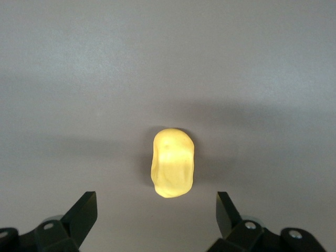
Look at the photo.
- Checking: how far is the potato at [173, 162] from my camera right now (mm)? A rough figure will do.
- 236 millimetres
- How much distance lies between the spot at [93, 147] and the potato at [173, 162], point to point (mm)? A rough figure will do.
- 124 millimetres
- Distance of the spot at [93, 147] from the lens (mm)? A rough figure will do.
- 288 millimetres
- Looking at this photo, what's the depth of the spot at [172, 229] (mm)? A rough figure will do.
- 313 millimetres
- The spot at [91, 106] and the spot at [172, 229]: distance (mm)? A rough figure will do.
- 218 millimetres
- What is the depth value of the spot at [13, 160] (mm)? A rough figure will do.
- 293 millimetres
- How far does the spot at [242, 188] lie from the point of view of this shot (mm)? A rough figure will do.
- 300 millimetres
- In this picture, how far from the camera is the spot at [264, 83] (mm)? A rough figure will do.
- 270 millimetres
